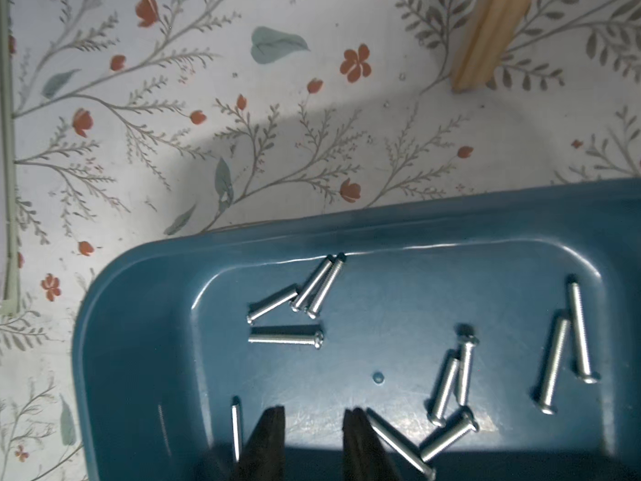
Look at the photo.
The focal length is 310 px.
[request] Can you see the storage box? Write 1 for yes and 0 for no.
[reply] 1
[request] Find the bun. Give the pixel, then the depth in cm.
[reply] I can't find the bun in this picture.
